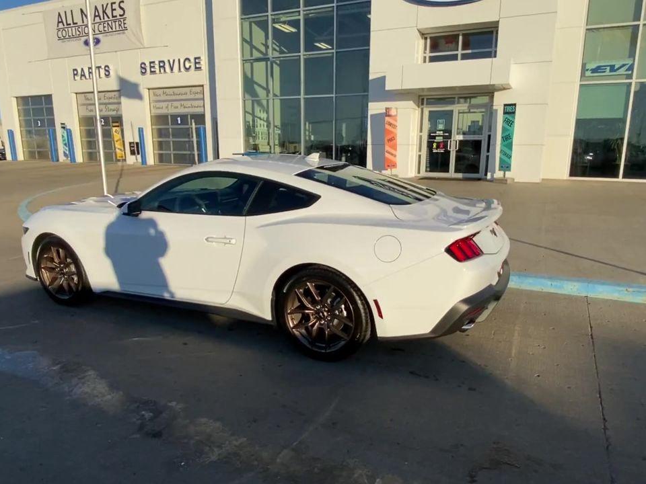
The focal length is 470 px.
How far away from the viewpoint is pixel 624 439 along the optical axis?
2.64 m

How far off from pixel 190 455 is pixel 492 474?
5.24ft

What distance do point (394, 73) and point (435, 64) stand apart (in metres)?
1.24

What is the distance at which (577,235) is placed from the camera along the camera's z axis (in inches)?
284

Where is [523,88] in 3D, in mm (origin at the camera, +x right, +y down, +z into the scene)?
(6016, -4615, 14007)

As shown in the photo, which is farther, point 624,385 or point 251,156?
point 251,156

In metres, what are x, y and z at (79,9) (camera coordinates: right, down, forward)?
(-12.53, -11.98, 23.97)

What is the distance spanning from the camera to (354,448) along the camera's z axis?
2593mm

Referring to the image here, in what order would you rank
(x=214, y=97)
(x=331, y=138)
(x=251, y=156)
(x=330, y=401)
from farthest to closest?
(x=214, y=97)
(x=331, y=138)
(x=251, y=156)
(x=330, y=401)

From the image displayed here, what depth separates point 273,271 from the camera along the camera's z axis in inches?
141

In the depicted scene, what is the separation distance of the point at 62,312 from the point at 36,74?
28.0 metres

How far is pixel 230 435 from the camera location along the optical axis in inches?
107

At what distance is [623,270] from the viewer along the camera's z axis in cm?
545

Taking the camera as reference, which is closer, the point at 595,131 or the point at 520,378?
the point at 520,378

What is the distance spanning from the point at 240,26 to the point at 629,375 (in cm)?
1840

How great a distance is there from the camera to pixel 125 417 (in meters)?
2.89

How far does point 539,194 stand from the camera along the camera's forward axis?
38.7 ft

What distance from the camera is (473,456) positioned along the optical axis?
2.52 meters

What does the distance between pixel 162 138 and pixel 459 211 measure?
23027 millimetres

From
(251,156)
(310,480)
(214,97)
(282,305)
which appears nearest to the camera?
(310,480)

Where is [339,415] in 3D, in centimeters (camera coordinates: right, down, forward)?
(10, 108, 291)

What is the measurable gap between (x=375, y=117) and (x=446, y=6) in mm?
3910

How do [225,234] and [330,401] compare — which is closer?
[330,401]
